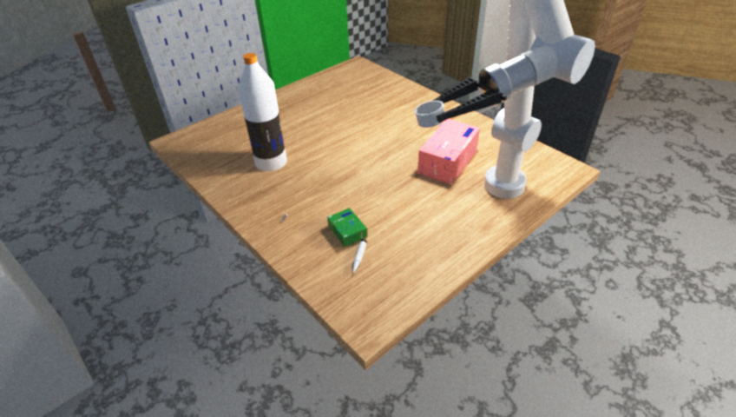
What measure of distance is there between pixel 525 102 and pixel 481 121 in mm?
446

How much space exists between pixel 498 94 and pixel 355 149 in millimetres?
634

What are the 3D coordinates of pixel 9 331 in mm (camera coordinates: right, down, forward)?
(-1113, 381, 1503)

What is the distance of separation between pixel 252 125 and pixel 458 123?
0.55m

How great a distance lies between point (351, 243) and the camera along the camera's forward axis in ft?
3.64

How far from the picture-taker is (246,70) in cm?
115.6

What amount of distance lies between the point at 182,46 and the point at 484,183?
1386mm

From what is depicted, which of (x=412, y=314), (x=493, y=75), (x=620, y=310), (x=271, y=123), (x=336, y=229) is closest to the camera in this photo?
(x=493, y=75)

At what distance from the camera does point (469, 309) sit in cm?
204.2

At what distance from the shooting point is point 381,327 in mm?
945

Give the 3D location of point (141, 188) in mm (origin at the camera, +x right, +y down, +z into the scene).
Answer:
(-1261, -109, 2702)

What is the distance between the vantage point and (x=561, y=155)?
1339 mm

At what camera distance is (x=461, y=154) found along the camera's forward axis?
1.24m

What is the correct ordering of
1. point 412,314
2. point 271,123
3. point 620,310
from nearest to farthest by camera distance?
1. point 412,314
2. point 271,123
3. point 620,310

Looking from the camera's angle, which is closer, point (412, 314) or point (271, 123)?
point (412, 314)

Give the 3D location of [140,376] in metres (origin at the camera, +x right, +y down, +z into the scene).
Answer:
(-0.874, 0.644, 1.858)

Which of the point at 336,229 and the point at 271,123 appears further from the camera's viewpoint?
the point at 271,123

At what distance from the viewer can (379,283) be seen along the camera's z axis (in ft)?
3.36

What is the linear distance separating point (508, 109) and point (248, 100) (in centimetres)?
61.1

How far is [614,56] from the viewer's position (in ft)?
6.93

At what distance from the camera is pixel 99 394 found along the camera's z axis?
5.932 ft

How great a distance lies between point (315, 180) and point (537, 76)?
64.3cm
